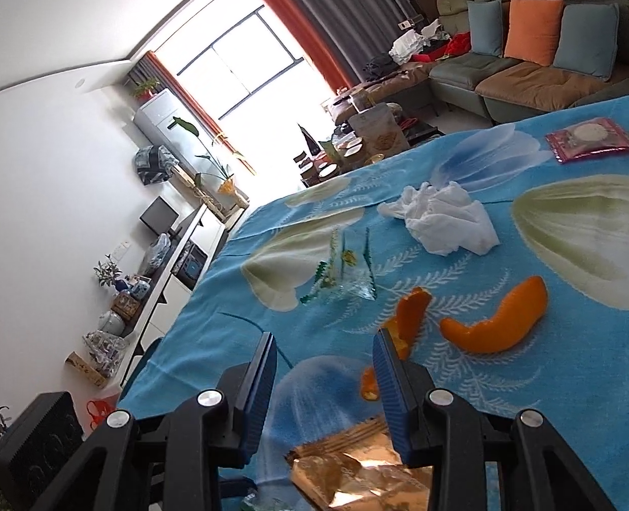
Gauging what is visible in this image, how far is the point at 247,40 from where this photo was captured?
311.1 cm

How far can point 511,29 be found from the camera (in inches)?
44.68

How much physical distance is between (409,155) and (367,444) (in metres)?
0.32

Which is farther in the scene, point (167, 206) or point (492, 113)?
point (167, 206)

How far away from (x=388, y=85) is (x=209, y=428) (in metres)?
2.39

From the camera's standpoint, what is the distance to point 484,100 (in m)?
1.31

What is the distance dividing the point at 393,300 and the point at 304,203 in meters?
0.26

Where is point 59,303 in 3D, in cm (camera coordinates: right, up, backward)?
(-172.0, -30.2, -155.8)

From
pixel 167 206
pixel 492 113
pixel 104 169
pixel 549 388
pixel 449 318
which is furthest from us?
pixel 167 206

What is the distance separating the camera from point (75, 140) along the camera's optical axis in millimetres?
2184

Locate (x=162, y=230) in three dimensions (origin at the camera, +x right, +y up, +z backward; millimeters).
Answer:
(-1445, 248, -2720)

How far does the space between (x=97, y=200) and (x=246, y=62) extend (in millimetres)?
2422

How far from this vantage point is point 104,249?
2108 millimetres

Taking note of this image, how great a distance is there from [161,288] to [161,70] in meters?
2.78

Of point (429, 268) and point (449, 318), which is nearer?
point (449, 318)

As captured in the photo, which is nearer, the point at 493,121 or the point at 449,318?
the point at 449,318

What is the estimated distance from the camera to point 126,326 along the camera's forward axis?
6.048 feet

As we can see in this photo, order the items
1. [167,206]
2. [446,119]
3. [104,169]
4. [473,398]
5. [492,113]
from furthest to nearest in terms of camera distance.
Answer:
[167,206]
[104,169]
[446,119]
[492,113]
[473,398]

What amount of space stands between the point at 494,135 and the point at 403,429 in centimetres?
31.9

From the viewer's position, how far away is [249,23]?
2.98 metres

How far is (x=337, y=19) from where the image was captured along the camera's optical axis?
275.9 centimetres

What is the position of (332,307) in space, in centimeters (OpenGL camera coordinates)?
(1.4, -4.2, -25.3)

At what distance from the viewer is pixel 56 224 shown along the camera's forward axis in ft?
5.76
